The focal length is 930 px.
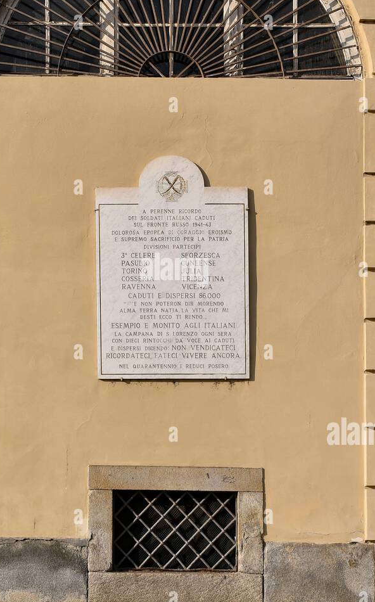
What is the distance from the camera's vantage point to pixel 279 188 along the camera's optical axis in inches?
332

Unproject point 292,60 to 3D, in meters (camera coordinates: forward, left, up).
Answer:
(8.72, -0.99, 2.26)

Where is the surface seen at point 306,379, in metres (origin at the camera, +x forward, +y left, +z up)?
(8.38, -1.07, -0.71)

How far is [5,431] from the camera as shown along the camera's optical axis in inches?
326

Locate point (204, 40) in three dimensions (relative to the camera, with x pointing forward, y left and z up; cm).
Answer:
(868, -16, 245)

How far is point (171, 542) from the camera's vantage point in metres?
8.38

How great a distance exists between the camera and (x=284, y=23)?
8745 mm

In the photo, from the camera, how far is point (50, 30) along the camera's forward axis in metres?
8.71

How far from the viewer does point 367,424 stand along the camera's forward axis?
8.32 meters

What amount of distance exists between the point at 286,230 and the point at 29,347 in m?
2.55

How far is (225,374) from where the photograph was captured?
830 centimetres

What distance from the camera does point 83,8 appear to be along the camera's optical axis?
8725mm

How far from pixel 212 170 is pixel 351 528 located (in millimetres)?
3454

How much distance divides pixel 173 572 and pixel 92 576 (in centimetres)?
72

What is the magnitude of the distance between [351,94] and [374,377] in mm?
2590

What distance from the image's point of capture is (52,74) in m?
8.60

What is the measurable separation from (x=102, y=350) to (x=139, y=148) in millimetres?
1864

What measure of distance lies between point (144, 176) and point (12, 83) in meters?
1.49
